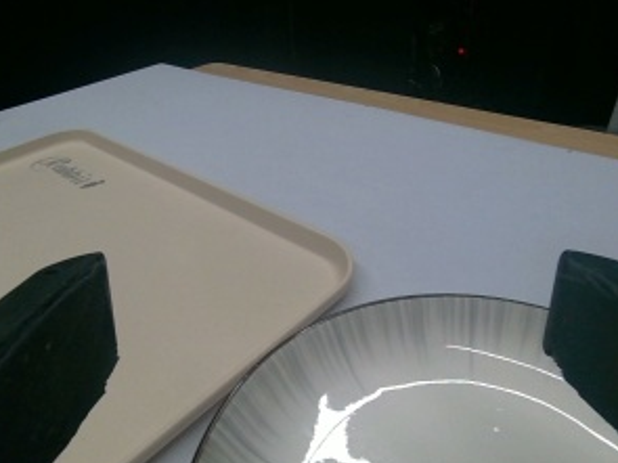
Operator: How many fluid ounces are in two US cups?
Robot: Two US cups hold 16 US fluid ounces.
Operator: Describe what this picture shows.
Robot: A beige tray with dark writing in one corner and a shiny grey plate with a dark rim sit on a pale table surface, with dark gripper fingers at the left and right edges and a dark background.
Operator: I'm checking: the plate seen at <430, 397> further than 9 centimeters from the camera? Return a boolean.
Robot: true
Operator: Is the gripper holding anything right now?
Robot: No, the gripper's fingers are apart with nothing held between them.
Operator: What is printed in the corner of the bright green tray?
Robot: The tray is beige, not green; it has dark script-like writing.
